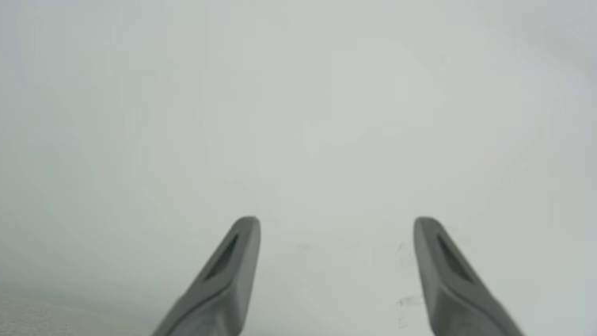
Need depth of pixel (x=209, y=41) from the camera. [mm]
Looks like 466 millimeters.
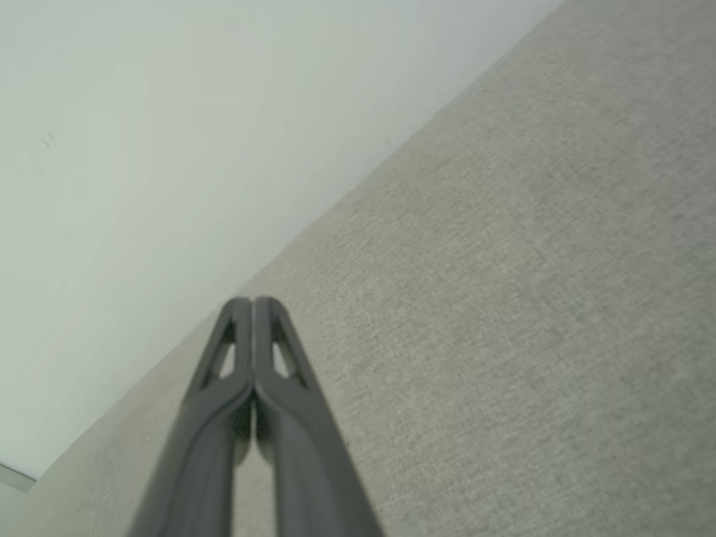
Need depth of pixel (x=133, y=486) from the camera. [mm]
Looks like 357 millimeters.
